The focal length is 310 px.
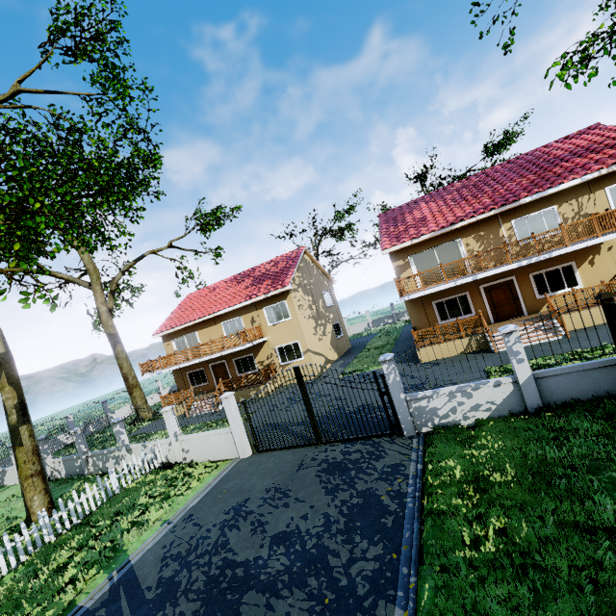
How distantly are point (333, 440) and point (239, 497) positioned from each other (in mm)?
3449

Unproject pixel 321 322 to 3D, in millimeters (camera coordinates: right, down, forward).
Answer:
(1154, 1234, 25469)

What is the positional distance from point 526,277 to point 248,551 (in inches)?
696

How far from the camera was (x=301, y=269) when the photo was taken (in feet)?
81.9

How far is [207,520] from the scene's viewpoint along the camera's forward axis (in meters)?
8.37

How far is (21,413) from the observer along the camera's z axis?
11.6 metres

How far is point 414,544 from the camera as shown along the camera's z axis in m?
5.48

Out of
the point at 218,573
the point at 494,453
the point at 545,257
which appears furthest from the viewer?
the point at 545,257

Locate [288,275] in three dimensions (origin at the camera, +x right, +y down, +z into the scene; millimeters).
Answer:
(-1417, -2316, 22125)

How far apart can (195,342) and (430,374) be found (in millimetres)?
22118

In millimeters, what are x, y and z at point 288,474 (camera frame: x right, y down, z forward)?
(-601, 5087, 9383)

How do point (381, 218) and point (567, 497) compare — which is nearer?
point (567, 497)

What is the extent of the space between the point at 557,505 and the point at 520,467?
1.17 metres

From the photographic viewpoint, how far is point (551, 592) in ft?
13.1

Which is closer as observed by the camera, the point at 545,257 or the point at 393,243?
the point at 545,257

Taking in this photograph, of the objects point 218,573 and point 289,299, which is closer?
point 218,573

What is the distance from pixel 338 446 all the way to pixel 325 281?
2063 centimetres

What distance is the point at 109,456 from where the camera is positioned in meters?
15.0

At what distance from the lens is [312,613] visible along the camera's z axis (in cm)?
485

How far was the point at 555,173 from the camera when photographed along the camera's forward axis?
15977 millimetres

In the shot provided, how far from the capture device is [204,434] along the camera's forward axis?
41.1ft

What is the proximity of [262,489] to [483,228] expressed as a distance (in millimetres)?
16685

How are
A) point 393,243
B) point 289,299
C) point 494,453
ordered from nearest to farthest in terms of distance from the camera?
point 494,453 < point 393,243 < point 289,299
